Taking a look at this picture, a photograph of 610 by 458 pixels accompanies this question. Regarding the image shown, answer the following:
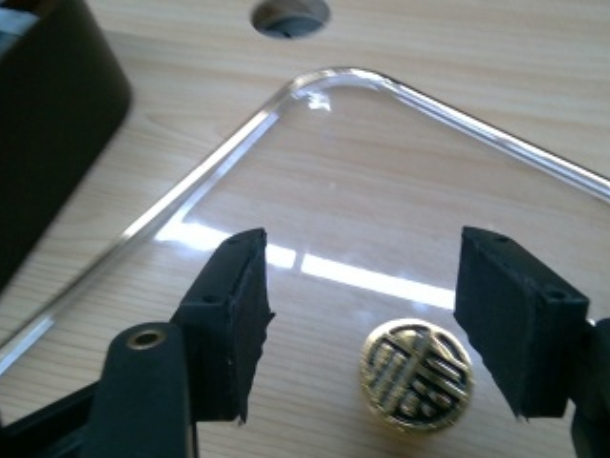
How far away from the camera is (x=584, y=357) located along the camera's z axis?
6.6cm

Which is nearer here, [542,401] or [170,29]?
[542,401]

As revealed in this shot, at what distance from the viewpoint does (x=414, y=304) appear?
15.9 centimetres

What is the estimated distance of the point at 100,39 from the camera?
0.641 feet

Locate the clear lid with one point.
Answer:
(456, 191)

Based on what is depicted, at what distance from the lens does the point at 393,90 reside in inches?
8.61

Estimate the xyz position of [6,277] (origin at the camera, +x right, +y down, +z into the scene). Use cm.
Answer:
(-12.1, 2.0, 17.3)

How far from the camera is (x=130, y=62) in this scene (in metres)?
0.245

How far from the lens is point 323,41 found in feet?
0.799

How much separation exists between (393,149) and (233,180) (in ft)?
0.255

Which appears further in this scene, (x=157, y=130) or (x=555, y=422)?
(x=157, y=130)

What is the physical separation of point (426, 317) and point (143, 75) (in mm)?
200

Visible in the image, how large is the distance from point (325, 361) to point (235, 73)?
0.166 m

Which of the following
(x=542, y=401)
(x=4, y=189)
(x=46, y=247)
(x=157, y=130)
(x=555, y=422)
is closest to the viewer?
(x=542, y=401)

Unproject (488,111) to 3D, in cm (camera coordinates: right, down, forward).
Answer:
(9.4, -6.0, 20.6)

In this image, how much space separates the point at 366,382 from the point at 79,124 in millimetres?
166

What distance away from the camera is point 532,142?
19.4 centimetres

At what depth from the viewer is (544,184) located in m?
0.182
